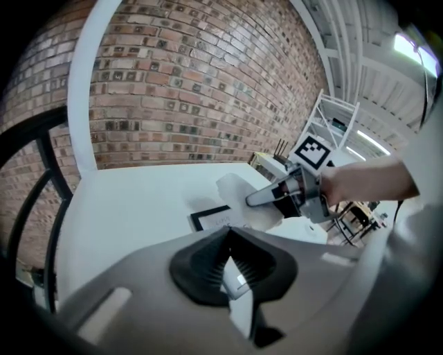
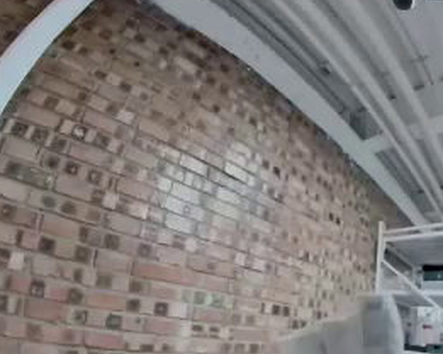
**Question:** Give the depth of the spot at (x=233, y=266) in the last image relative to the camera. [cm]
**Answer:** 98.3 cm

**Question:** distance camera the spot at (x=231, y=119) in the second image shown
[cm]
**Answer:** 121.7 cm

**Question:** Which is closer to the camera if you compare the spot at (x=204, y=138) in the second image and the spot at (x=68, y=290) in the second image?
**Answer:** the spot at (x=68, y=290) in the second image

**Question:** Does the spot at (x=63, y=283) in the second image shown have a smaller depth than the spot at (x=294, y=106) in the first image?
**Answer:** yes

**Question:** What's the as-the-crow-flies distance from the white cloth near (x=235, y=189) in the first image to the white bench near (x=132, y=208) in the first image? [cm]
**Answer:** 26.0 cm

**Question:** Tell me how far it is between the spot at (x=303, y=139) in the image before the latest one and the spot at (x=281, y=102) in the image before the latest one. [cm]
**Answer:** 97.3 cm

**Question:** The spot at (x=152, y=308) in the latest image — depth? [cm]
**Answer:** 77.7 cm

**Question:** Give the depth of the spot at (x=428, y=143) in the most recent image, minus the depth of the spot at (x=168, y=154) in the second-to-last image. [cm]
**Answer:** 106.0 cm

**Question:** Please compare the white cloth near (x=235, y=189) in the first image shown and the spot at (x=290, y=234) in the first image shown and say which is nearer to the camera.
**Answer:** the white cloth near (x=235, y=189) in the first image shown

